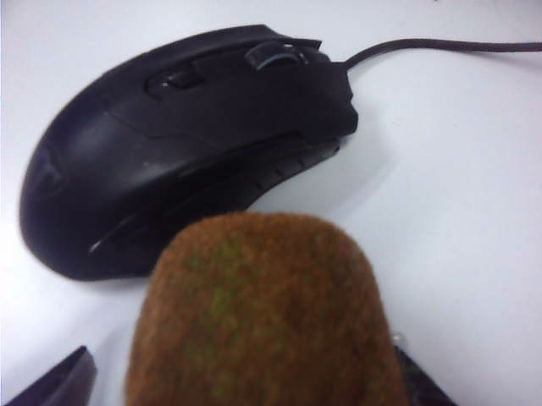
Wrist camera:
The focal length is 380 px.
Measured from the camera, the closer of the spot at pixel (224, 268) and the all-black matte wired mouse seen at (182, 144) is the spot at pixel (224, 268).
The depth of the spot at pixel (410, 374) is 3.4 in.
The nearer to the camera, of the spot at pixel (163, 289) and the spot at pixel (130, 172), is the spot at pixel (163, 289).
In this image, the depth of the spot at pixel (213, 291) is roughly 2.9 in.
